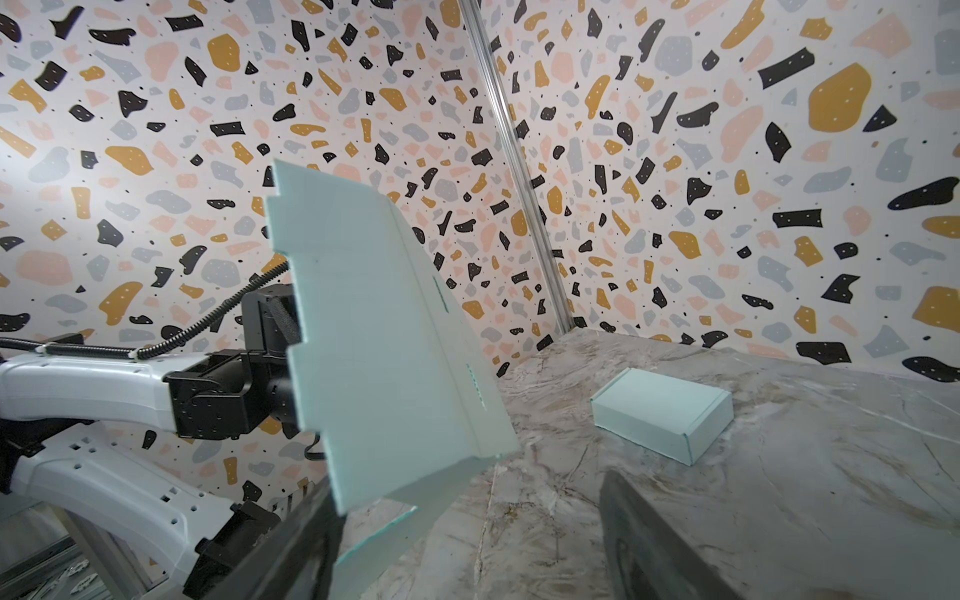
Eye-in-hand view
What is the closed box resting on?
The closed box is resting on a marble-patterned surface.
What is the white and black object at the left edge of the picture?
It is a robot arm with white links and black joints.
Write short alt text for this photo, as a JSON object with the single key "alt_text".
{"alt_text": "A robot workspace with a partly folded pale blue carton in front of a robot arm, a closed carton on a marbled tabletop, and speckled terrazzo-pattern walls behind."}
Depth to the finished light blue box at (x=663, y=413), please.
0.451 m.
